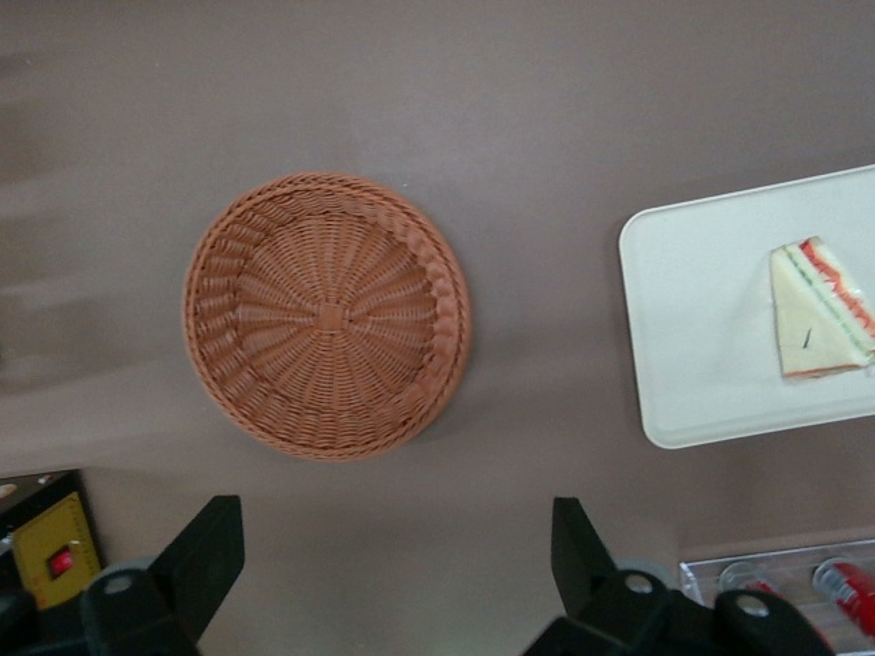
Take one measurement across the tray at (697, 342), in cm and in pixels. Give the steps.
Physical size ≈ 26.5 cm
Edges: (740, 192), (781, 429)
Apparent size = √((781 - 740)² + (429 - 192)²) = 241 px
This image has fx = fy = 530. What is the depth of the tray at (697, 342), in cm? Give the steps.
Depth = focal length × physical size / apparent size = 530 × 26.5 / 241 = 58.3 cm
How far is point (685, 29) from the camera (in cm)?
51.9
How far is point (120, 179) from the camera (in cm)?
56.6
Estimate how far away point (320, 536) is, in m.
0.64
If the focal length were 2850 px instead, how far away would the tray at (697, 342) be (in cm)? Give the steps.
Depth = focal length × physical size / apparent size = 2850 × 26.5 / 241 = 313.4 cm
